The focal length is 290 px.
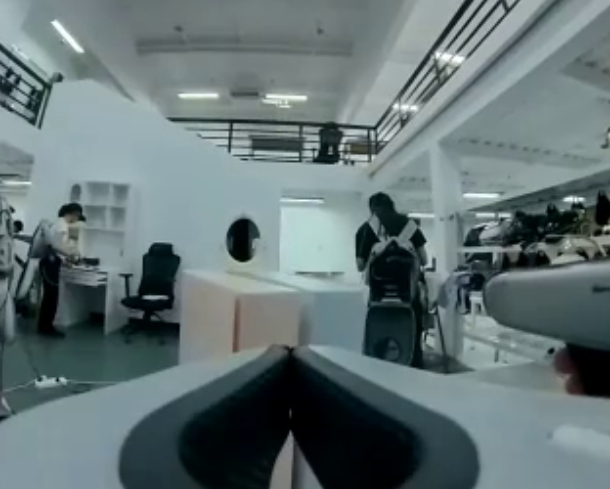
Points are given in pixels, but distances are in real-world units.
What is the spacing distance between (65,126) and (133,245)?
2.27 m

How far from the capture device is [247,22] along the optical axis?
16.911 feet

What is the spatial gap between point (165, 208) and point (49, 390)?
8.264 ft

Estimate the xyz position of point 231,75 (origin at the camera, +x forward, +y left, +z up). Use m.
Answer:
(6.922, 1.946, 4.493)

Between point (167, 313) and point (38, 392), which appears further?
point (167, 313)

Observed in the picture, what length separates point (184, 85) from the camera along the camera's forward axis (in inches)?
283.51

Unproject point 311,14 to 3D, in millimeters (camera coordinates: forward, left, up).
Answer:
(4951, -198, 4666)

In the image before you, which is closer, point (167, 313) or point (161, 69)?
point (167, 313)

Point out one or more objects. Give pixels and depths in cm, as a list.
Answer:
- pink box (235, 311): 23.7 cm

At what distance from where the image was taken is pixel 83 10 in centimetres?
373.1

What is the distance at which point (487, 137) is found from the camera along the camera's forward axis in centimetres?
344.2

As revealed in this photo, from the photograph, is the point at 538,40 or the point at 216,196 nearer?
the point at 538,40

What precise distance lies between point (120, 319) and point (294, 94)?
23.371 feet

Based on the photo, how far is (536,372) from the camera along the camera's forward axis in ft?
2.41

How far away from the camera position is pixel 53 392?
61.69 inches

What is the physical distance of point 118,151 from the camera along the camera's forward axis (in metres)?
3.50

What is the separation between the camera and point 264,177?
152.85 inches

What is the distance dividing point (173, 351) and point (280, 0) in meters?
6.14
